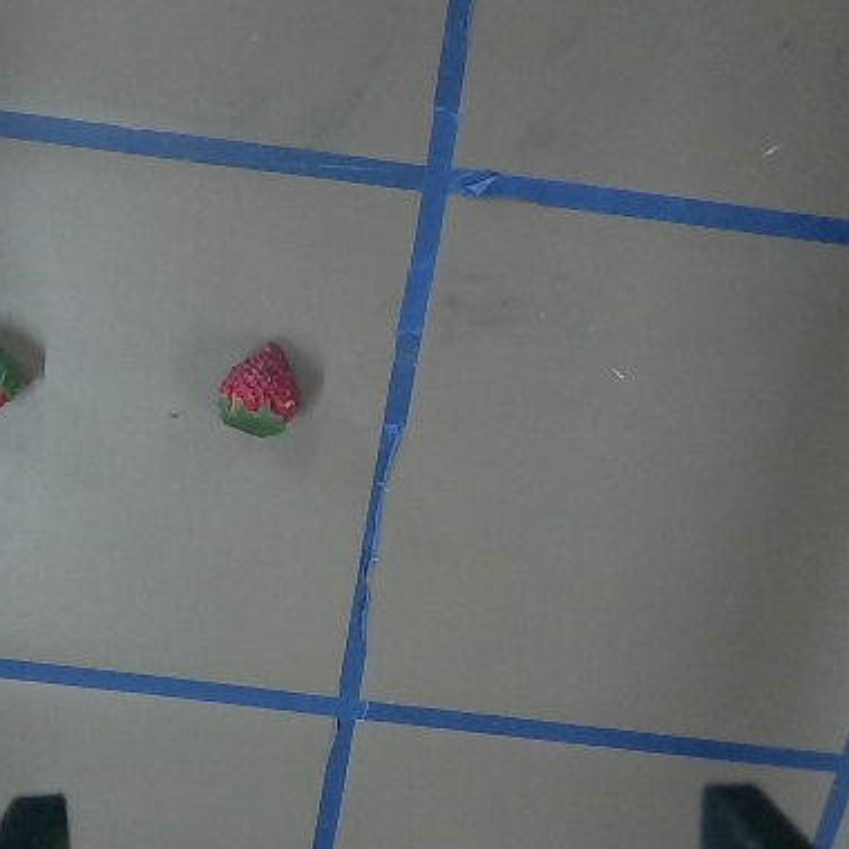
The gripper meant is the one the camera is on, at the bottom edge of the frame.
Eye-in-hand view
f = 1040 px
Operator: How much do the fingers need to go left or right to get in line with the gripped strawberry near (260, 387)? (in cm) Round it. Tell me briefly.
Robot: Just about 3 centimetres left.
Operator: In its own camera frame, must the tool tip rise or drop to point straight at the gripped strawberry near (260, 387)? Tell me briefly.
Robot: Up from the camera's view.
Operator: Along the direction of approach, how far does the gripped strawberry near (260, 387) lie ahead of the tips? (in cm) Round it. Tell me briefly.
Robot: Close to 25 centimetres.
